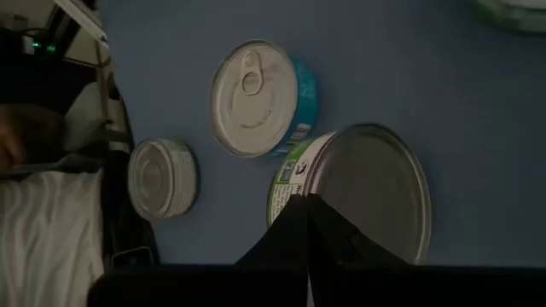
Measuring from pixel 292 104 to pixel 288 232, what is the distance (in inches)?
4.97

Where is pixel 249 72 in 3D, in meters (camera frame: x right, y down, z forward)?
(-0.019, -0.061, 0.206)

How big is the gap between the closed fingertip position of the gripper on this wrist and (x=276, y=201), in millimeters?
20

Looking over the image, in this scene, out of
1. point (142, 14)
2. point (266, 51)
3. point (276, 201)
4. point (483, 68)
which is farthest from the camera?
point (142, 14)

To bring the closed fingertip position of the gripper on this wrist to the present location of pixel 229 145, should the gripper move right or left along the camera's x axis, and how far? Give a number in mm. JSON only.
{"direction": "left", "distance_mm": 46}

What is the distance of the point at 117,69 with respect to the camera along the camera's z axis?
39.6 centimetres

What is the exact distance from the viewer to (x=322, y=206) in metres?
0.09

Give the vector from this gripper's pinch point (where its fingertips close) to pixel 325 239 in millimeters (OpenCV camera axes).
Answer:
(2, 3, -39)

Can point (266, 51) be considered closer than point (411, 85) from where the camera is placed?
No

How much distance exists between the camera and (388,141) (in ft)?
0.44

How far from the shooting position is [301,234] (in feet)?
0.23

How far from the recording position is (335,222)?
77 mm

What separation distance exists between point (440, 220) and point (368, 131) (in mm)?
77

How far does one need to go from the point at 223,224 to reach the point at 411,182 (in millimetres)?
181

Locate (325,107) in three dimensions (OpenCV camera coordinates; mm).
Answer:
(37, -35, 203)

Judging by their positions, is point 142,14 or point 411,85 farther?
point 142,14

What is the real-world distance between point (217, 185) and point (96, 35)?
0.32 metres

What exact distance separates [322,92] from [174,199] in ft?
0.56

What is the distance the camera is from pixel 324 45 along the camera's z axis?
20.3 cm

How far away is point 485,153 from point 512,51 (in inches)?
2.08

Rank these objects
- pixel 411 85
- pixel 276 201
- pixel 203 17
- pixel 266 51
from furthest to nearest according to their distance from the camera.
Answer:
pixel 203 17, pixel 266 51, pixel 411 85, pixel 276 201

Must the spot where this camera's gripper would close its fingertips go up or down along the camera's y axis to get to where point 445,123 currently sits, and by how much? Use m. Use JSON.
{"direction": "up", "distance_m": 0.037}

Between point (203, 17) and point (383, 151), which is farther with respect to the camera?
point (203, 17)

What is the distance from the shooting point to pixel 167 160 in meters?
0.27

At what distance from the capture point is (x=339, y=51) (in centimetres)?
19.6

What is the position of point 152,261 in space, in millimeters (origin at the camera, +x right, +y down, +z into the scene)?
(-145, 126, 327)

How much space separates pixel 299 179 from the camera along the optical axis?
0.391 ft
